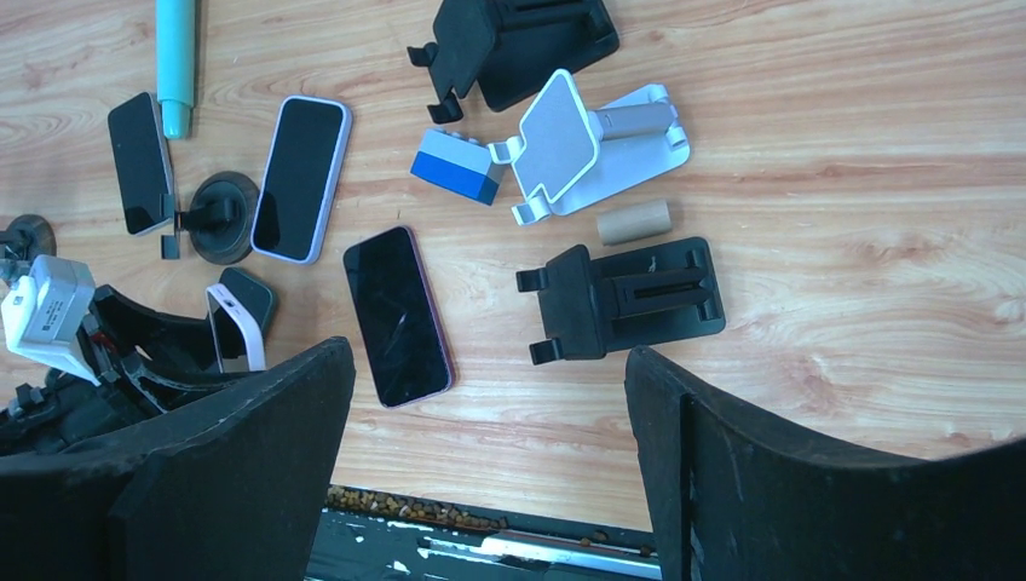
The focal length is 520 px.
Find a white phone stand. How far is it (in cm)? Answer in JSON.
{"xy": [582, 154], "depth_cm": 31.6}
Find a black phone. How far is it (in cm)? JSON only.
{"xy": [133, 120], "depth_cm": 55.6}
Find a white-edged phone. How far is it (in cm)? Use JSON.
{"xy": [232, 323], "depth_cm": 40.8}
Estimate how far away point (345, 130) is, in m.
0.467
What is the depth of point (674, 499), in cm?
10.2
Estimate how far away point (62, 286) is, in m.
0.292
